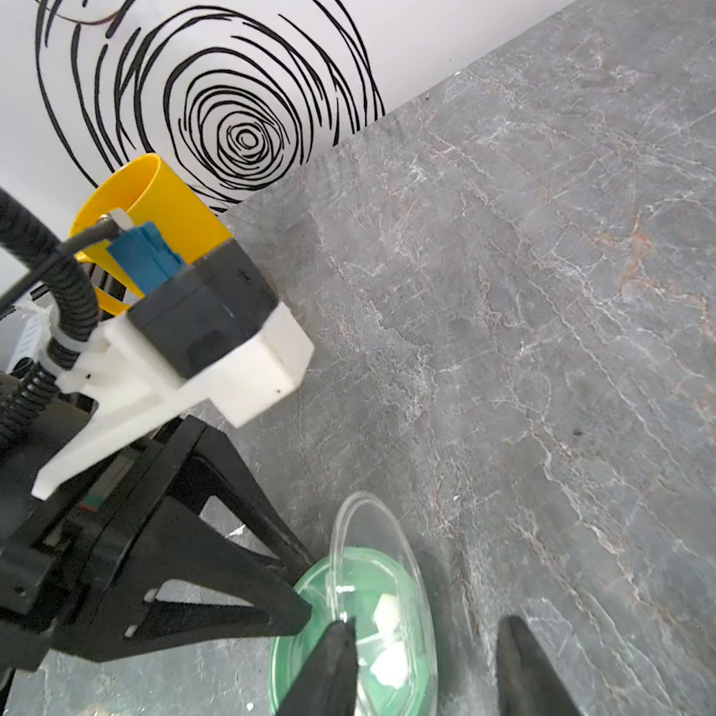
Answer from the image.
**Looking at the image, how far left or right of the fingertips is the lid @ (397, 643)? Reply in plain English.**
About 0.011 metres left, I think.

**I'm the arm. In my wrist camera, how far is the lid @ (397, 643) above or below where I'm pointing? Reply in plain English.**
Estimate: 0.080 metres down.

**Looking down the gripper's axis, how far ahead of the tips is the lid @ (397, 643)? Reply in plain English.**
The lid @ (397, 643) is 0.055 metres ahead.

